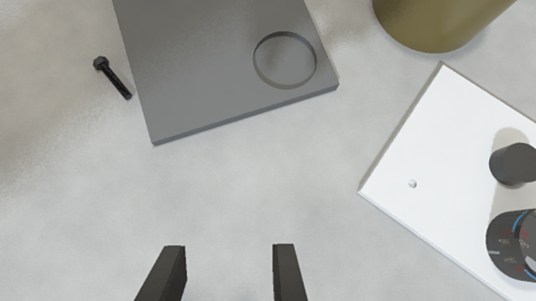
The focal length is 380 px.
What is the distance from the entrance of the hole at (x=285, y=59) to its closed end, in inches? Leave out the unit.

0.3

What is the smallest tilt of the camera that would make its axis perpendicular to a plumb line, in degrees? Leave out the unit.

76

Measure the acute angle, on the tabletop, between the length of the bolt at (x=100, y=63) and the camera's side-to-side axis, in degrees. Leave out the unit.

49

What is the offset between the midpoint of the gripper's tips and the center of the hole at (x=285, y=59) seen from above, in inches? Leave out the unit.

5.3

